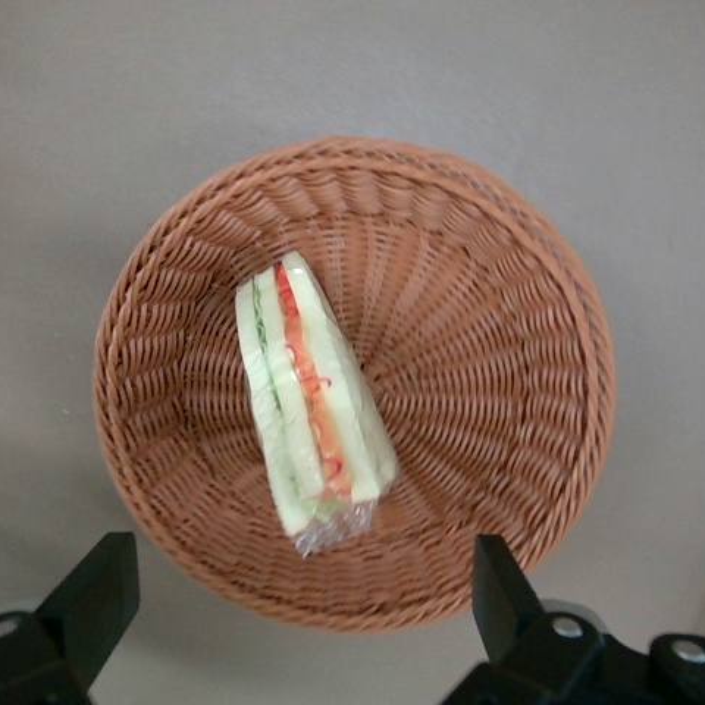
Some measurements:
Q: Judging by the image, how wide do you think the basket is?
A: 28.8 cm.
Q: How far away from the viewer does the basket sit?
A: 34.7 cm.
